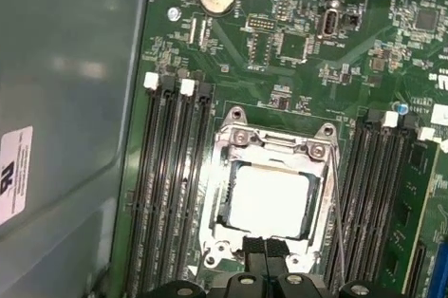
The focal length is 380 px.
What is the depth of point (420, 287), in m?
0.238
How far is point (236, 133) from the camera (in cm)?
22.5
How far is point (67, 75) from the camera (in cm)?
14.6
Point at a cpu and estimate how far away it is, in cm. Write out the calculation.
Location: (270, 203)
Edges: (231, 196), (305, 208)
Span in the image = √((305 − 231)² + (208 − 196)²) = 75 px
True span ≈ 4.6 cm
Distance = focal length × true span ÷ span in the image = 380 × 4.6 ÷ 75 = 23.3 cm
